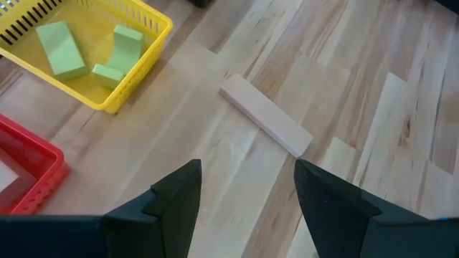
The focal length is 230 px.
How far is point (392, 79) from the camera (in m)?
0.342
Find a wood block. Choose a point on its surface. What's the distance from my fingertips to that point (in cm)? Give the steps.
Where the fingertips would meet: pixel (252, 171), depth ≈ 11.0 cm
Wood block: pixel (281, 127), depth ≈ 27.0 cm
Ahead = object depth - fingertip depth = 27.0 - 11.0 = 16.0 cm
Right of the fingertips ≈ 4.8 cm
Down from the fingertips ≈ -2.3 cm
Straight-line distance = √(ahead² + right² + down²) = √(16.0² + 4.8² + (-2.3)²) = 16.9 cm
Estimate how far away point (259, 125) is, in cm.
27.4
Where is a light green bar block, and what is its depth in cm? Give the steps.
Position in the image: (69, 68)
Opposite edges: (51, 24), (73, 78)
Span in the image = √((73 - 51)² + (78 - 24)²) = 58 px
Physical span ≈ 6.3 cm
Depth = focal length · physical span / span in the image = 230 · 6.3 / 58 = 25.0 cm
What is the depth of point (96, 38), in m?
0.264
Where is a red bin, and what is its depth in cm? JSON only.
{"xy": [34, 153], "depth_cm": 22.2}
